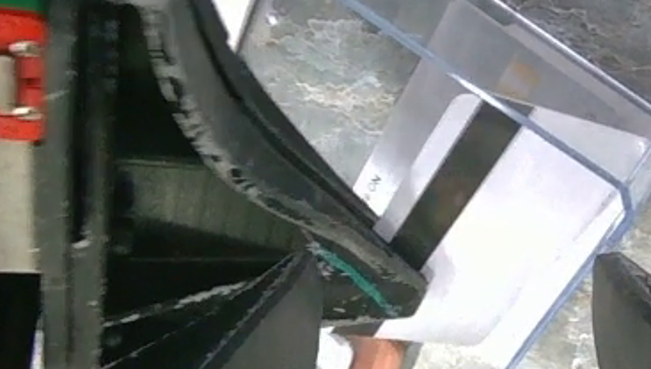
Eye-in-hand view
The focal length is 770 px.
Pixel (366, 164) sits 252 millimetres from the camera.
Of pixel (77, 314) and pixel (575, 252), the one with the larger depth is pixel (575, 252).
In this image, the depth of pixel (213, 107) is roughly 133 millimetres.
